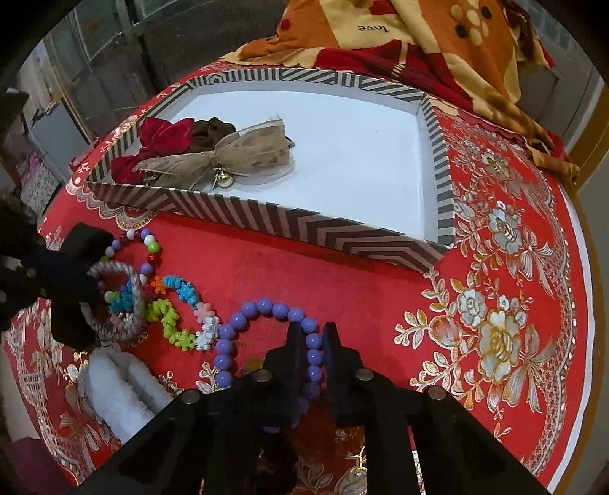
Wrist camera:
Depth-wise, the surface at (401, 285) or the surface at (366, 144): which comes first? Answer in a sentence.
Weighing the surface at (401, 285) against the surface at (366, 144) for camera distance, the nearer is the surface at (401, 285).
Distance from camera: which is greater, the surface at (161, 328) or the surface at (444, 91)? Answer in a sentence.
Ranking the surface at (161, 328) and the surface at (444, 91) by depth, the farther comes out as the surface at (444, 91).
what depth is the surface at (121, 199) at
A rough figure will do. Use a full sentence.
The camera's distance to the surface at (121, 199) comes out to 16 cm.
In this image, which is closer: the surface at (445, 134) or the surface at (495, 331)? Answer in a sentence.
Weighing the surface at (445, 134) against the surface at (495, 331) for camera distance, the nearer is the surface at (495, 331).
